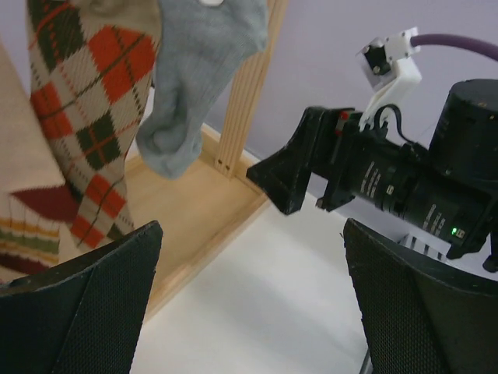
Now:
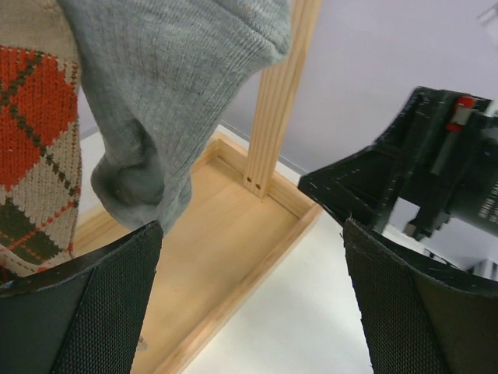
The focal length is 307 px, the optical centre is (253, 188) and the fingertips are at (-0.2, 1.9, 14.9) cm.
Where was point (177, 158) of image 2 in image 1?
[202, 105]
